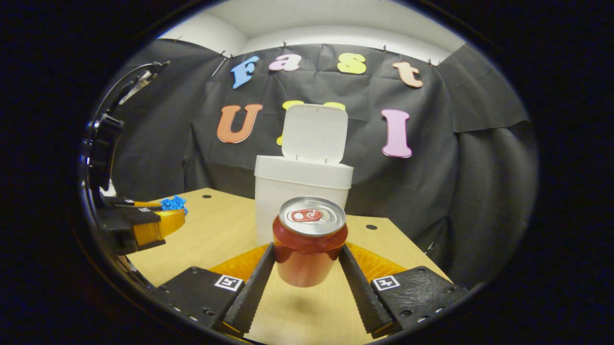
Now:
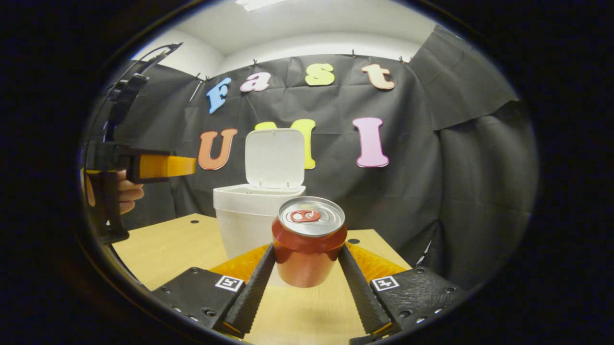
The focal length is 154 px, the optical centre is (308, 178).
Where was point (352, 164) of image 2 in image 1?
[377, 151]
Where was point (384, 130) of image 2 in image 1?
[410, 124]
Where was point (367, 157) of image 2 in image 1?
[392, 147]
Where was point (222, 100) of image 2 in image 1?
[248, 77]
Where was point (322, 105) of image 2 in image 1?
[353, 92]
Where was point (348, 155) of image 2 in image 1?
[374, 142]
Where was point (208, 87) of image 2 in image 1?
[233, 64]
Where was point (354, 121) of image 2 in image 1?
[383, 112]
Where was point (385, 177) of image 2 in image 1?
[405, 168]
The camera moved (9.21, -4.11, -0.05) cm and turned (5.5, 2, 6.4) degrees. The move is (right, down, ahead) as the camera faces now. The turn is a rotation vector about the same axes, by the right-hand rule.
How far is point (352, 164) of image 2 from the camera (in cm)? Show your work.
In image 1: (377, 151)
Lens distortion: too large to triangulate
Depth: about 73.7 cm
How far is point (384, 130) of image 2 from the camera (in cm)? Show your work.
In image 1: (410, 124)
Lens distortion: too large to triangulate
Depth: about 69.5 cm
